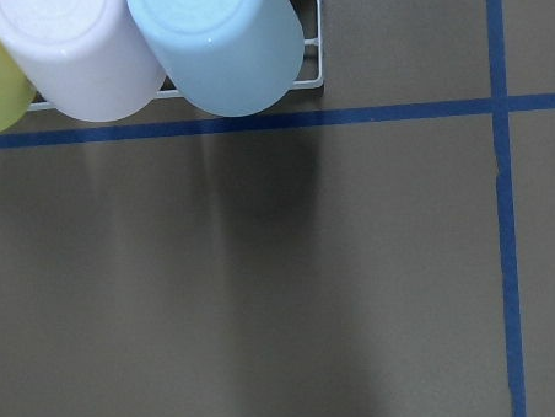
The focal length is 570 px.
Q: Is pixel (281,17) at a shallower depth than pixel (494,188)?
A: Yes
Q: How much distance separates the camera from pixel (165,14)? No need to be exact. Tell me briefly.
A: 225 mm or so.
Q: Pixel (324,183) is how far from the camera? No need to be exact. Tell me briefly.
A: I'd estimate 375 mm.
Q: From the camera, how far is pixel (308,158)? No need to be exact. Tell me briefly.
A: The depth is 377 mm.
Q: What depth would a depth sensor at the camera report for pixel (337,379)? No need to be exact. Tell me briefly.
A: 374 mm from the camera.
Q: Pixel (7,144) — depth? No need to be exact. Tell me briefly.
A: About 417 mm from the camera.
